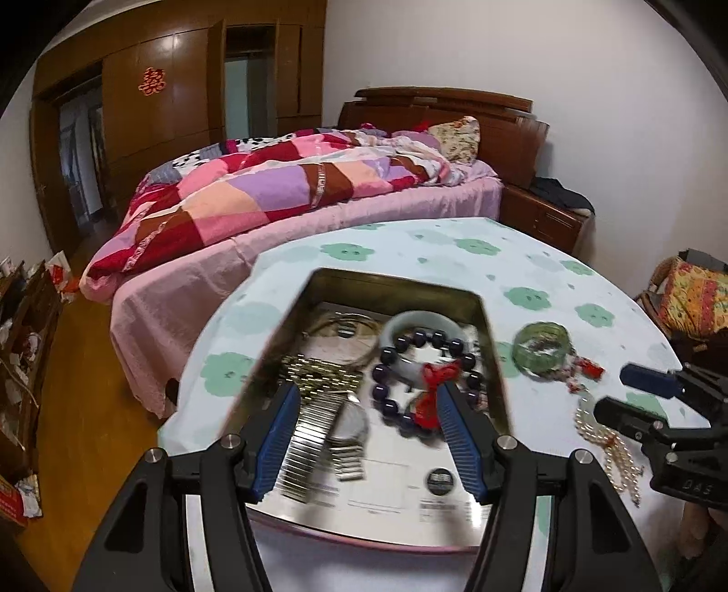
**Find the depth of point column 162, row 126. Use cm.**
Approx. 175.2 centimeters

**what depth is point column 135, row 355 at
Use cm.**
Approx. 56.4 centimeters

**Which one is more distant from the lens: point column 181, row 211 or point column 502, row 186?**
Point column 502, row 186

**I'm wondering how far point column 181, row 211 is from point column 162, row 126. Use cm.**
Approx. 245.9 centimeters

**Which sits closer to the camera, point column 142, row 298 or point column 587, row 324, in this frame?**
Point column 587, row 324

